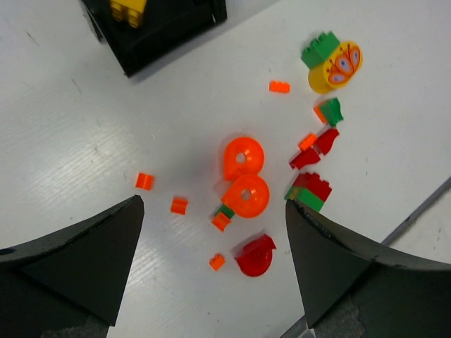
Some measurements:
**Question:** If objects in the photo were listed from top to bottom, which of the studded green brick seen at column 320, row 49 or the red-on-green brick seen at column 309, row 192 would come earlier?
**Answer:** The studded green brick.

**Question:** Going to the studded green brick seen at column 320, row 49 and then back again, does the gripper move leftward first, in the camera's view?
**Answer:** No.

